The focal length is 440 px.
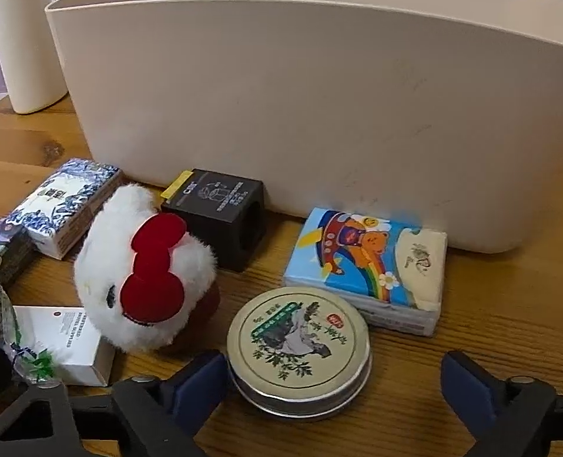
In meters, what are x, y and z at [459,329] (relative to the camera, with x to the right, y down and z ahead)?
(0.077, 0.044, 0.176)

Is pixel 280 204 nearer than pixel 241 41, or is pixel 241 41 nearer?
pixel 241 41

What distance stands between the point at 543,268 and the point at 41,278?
10.50 inches

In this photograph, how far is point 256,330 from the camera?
158 millimetres

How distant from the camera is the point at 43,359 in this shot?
0.152 m

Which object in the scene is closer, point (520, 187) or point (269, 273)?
point (520, 187)

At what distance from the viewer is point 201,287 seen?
149mm

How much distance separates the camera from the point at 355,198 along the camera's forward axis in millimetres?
198

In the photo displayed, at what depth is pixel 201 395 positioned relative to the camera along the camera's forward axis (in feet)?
0.381

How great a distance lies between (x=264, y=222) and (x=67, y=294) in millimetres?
108

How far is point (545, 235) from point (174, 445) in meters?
0.228

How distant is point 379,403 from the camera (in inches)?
6.06

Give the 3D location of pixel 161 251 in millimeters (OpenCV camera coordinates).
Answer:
(-41, 7, 144)

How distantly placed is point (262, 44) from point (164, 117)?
7.1cm

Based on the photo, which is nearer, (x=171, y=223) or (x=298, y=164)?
(x=171, y=223)

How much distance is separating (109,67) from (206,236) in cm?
9.8

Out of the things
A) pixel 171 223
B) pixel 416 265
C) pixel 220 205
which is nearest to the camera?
pixel 171 223

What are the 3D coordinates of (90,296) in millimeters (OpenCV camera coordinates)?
(-74, 25, 156)

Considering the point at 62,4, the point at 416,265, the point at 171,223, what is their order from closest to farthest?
the point at 171,223
the point at 416,265
the point at 62,4

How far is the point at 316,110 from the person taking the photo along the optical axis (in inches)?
6.75

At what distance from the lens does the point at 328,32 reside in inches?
5.72

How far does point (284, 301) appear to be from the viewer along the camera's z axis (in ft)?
0.550

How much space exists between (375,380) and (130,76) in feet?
0.575
